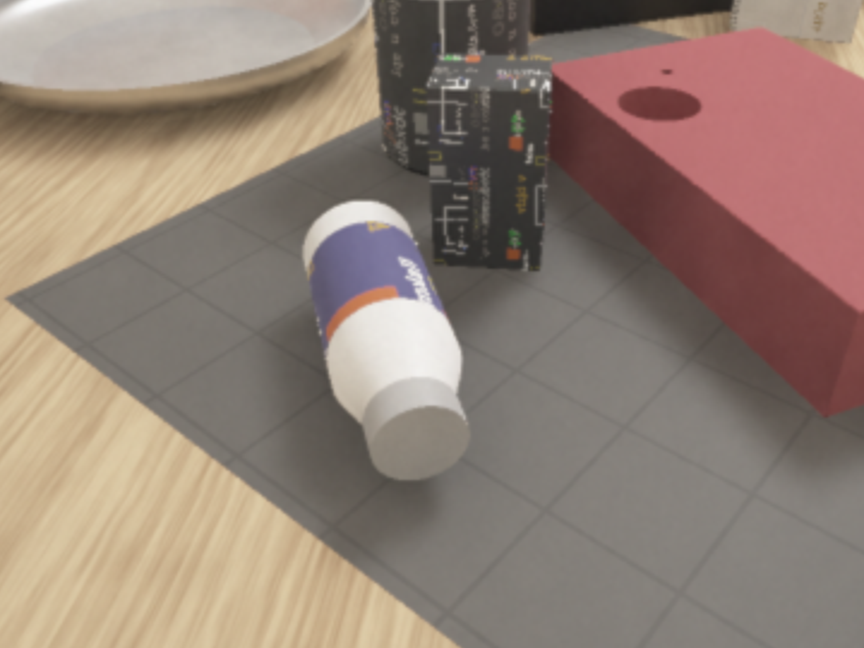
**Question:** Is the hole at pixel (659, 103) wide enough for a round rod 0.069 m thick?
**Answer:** No

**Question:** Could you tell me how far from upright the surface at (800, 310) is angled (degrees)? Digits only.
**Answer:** 0

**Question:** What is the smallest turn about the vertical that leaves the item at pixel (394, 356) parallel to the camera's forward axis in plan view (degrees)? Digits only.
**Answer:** 12

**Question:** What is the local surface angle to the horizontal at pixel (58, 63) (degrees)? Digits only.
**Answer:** 0

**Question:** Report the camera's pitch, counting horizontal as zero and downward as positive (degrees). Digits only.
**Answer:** 38

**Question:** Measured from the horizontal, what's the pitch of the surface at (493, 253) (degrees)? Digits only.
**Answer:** 90

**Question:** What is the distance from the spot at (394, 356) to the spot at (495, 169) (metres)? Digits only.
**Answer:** 0.105

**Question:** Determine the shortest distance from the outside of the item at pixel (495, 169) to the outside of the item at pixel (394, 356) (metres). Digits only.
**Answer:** 0.015

